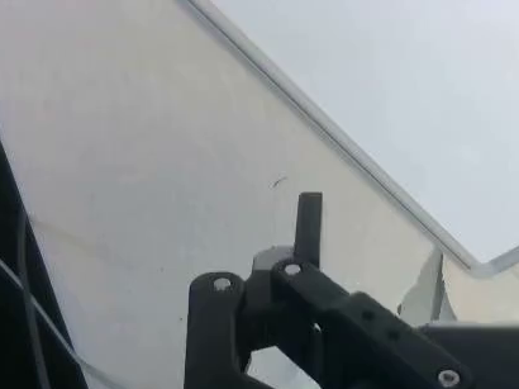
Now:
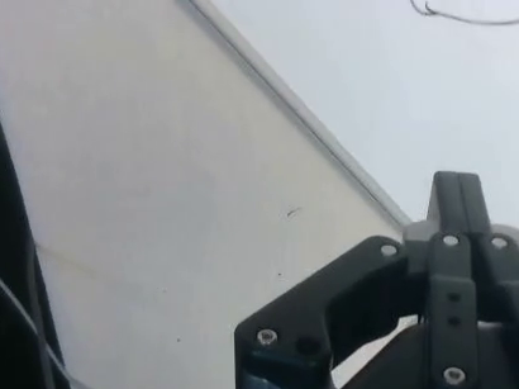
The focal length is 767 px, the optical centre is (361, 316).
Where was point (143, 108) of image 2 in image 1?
[120, 79]
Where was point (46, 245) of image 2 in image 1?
[42, 225]
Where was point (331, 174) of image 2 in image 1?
[312, 139]
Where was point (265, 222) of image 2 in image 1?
[252, 192]
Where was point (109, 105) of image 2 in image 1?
[87, 79]
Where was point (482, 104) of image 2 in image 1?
[457, 55]
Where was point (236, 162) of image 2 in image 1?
[216, 131]
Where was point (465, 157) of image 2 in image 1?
[445, 113]
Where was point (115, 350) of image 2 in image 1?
[120, 331]
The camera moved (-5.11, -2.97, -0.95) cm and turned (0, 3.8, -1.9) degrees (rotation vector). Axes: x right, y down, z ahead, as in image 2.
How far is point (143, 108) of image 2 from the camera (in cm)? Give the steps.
Same point in image 1: (120, 79)
Lens distortion: small
With the camera's turn undone = (120, 79) rotated by (0, -3.8, 1.9) degrees = (71, 65)
Disparity in x = 71 - 143 = -72 px
Pixels from centre = 71 - 361 = -290 px
Depth = (focal length * move right - pixels from centre * move ahead) / disparity = (767 * (-5.11) - (-290) * (-0.95)) / (-72) = (-3919.37 - 275.5) / (-72) = -4194.87 / (-72) = 58.3 cm
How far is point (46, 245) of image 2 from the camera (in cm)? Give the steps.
Same point in image 1: (42, 225)
Lens distortion: small
With the camera's turn undone = (42, 225) rotated by (0, -3.8, 1.9) degrees = (-16, 211)
Disparity in x = -16 - 46 = -62 px
Pixels from centre = -16 - 361 = -377 px
Depth = (focal length * move right - pixels from centre * move ahead) / disparity = (767 * (-5.11) - (-377) * (-0.95)) / (-62) = (-3919.37 - 358.15) / (-62) = -4277.52 / (-62) = 69.0 cm
